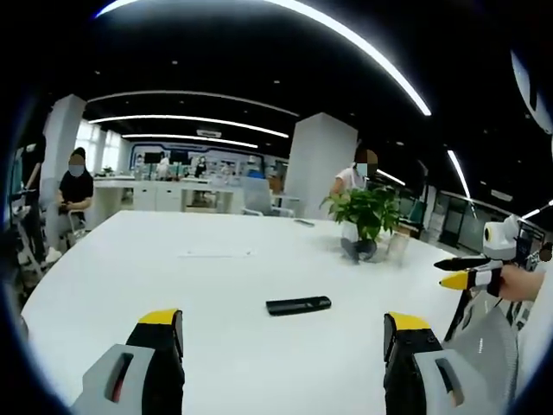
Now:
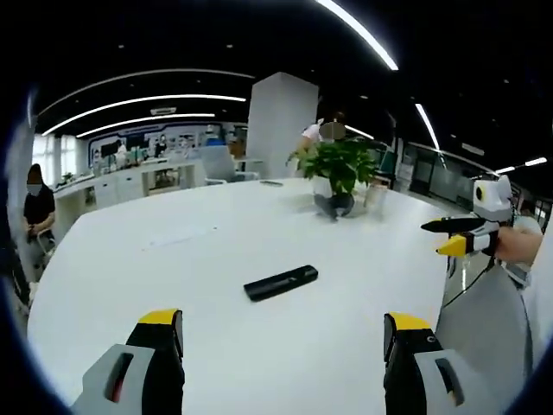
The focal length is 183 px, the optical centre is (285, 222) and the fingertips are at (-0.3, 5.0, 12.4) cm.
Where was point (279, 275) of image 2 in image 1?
[298, 300]
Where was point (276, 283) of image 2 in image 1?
[294, 305]
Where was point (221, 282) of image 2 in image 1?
[246, 297]
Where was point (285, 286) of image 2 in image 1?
[302, 309]
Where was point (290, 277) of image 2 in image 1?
[307, 302]
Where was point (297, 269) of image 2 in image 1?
[314, 298]
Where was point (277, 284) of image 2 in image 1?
[295, 307]
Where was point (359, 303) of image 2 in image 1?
[364, 332]
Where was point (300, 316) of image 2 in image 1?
[309, 335]
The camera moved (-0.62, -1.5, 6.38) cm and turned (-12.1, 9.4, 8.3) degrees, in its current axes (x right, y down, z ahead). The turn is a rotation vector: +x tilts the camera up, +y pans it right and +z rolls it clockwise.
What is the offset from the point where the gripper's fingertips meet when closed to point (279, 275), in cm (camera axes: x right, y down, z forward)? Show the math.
Match in image 1: (298, 300)
Lens distortion: too large to triangulate
Estimated depth ≈ 34.6 cm
Right of the camera ≈ -1.2 cm
Down from the camera ≈ 10.4 cm
From the fingertips = (right, down, depth) - fingertips = (-1.2, 10.4, 34.6) - (-0.3, 5.0, 12.4) = (-0.9, 5.4, 22.2) cm
Between the fingers? no
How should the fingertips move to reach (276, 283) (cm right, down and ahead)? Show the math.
Match in image 1: (294, 305)
Lens distortion: too large to triangulate
Estimated depth ≈ 32.4 cm
Right of the camera ≈ -1.8 cm
Down from the camera ≈ 11.2 cm
From the fingertips = (right, down, depth) - fingertips = (-1.8, 11.2, 32.4) - (-0.3, 5.0, 12.4) = (-1.5, 6.2, 20.0) cm
Between the fingers? no
